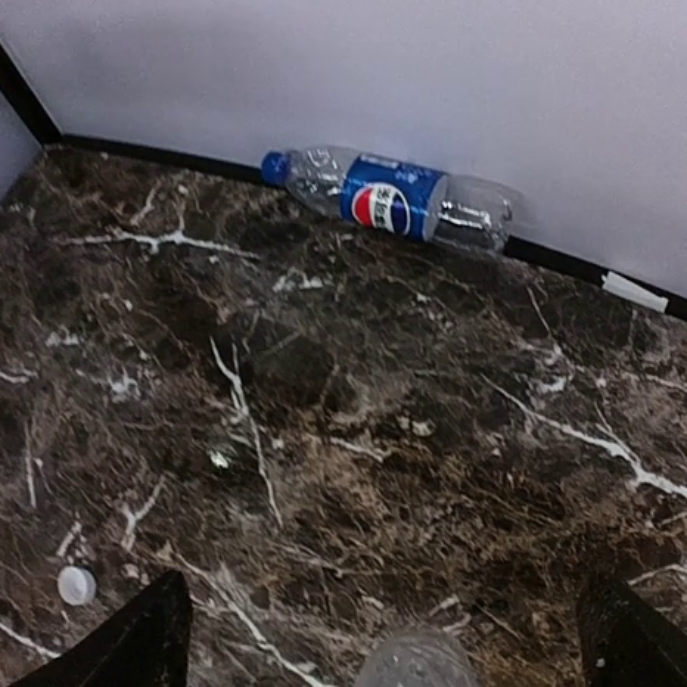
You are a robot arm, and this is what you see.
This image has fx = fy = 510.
Reading this photo left to right like a line of text, which comes first, the Pepsi bottle near (417, 204) or the blue cap near (276, 161)?
the blue cap
A hand sweeping in sideways from the right side of the frame would come level with which one first, the Pepsi bottle near (417, 204) or the blue cap near (276, 161)?
the Pepsi bottle
